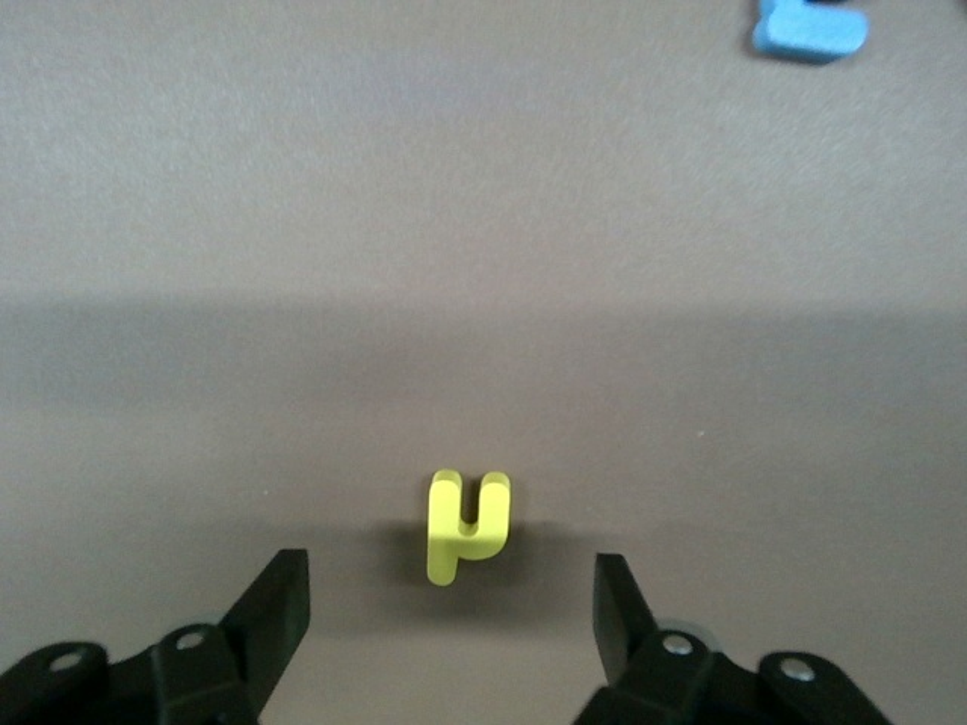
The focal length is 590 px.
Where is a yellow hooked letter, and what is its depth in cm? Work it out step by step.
Position in the image: (463, 527)
Opposite edges: (428, 527), (510, 530)
Size in pixels = √((510 - 428)² + (530 - 527)²) = 82 px
True size ≈ 2.3 cm
Distance = focal length · true size / size in pixels = 590 · 2.3 / 82 = 16.5 cm
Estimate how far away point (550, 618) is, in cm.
18.2
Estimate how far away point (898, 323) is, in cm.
16.1
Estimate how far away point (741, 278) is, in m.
0.159
